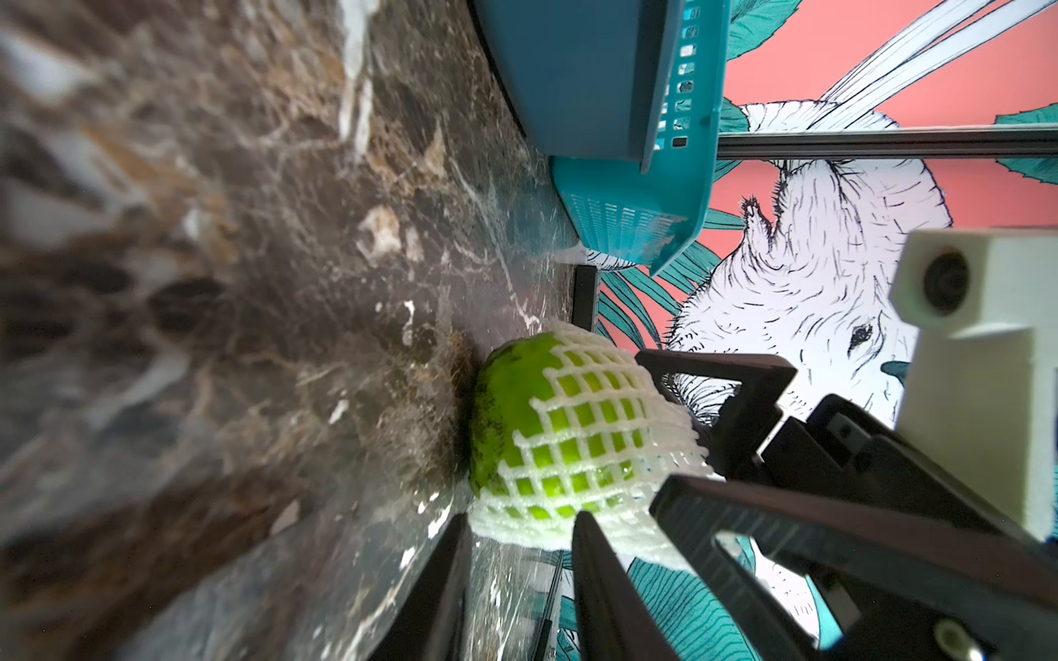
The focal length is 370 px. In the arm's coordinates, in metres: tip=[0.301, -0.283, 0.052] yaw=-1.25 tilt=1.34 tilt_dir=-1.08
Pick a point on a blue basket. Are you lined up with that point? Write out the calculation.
Blue basket: at (637, 207)
Where the gripper would land if it went straight down: (388, 504)
Offset right in the image ≈ 0.211 m
Offset up in the image ≈ 0.070 m
Image right, in the arm's axes = (cos(yaw), sin(yaw)) = (cos(-1.25), sin(-1.25)) = (0.315, -0.949)
Image up, in the arm's axes = (-sin(yaw), cos(yaw)) = (0.949, 0.315)
Move = offset right × image right + offset up × image up = 0.211 × (0.315, -0.949) + 0.070 × (0.949, 0.315) = (0.133, -0.178) m
Goal = tip + move = (0.301, -0.283) + (0.133, -0.178) = (0.434, -0.461) m
Length of the move = √(0.133² + (-0.178)²) = 0.222 m
Lined up (within 0.02 m)? 0.222 ≥ 0.02, so no
